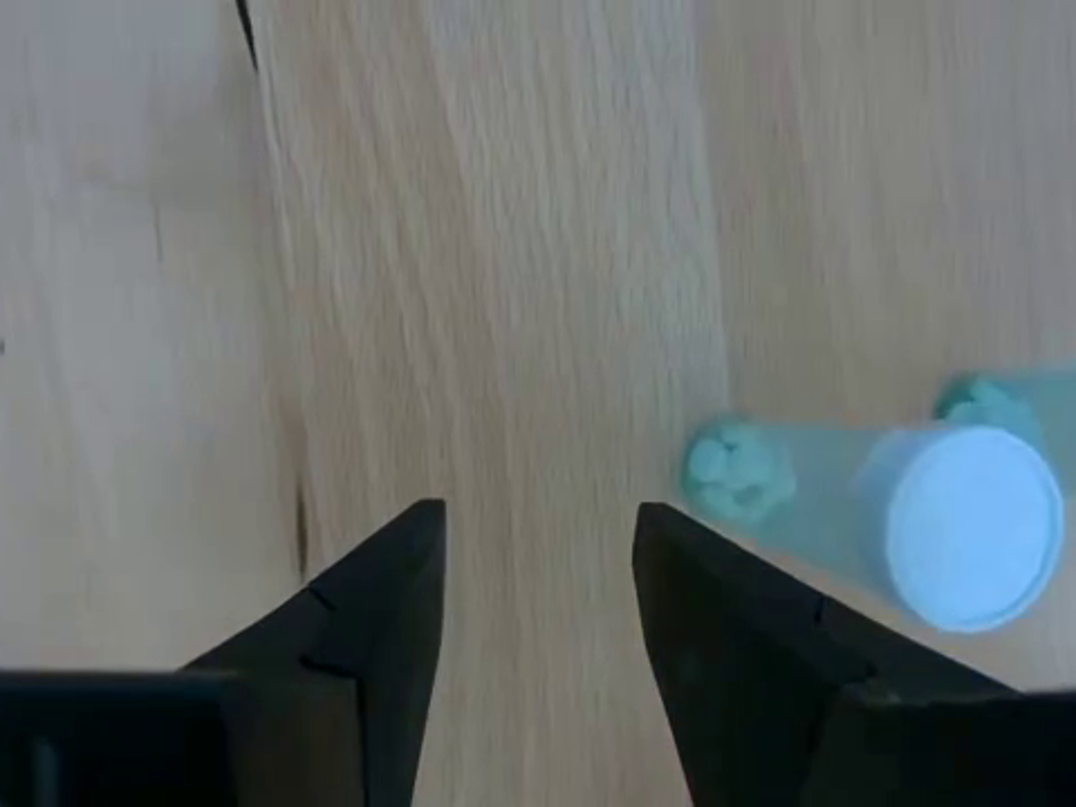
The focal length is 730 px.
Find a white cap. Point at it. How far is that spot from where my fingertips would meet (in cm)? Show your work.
Where the fingertips would meet: pixel (544, 536), depth ≈ 11.0 cm
White cap: pixel (956, 485), depth ≈ 9.1 cm
Forward = object depth - fingertip depth = 9.1 - 11.0 = -1.9 cm
Right of the fingertips ≈ 5.1 cm
Down from the fingertips ≈ -0.9 cm
Distance = √(forward² + right² + down²) = √((-1.9)² + 5.1² + (-0.9)²) = 5.5 cm
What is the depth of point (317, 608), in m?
0.070
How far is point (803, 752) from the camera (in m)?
0.061
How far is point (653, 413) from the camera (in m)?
0.150
